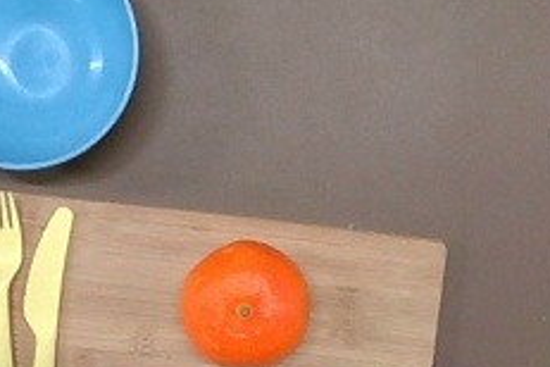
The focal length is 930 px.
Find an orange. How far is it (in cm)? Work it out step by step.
Pixel: (246, 291)
Edge pixels: (182, 303), (308, 303)
Span in pixels = 308 - 182 = 126 px
True span ≈ 7.1 cm
Depth = focal length × true span / span in pixels = 930 × 7.1 / 126 = 52.4 cm
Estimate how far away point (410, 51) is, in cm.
56.8
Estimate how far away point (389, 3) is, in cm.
56.6
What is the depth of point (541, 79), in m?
0.570
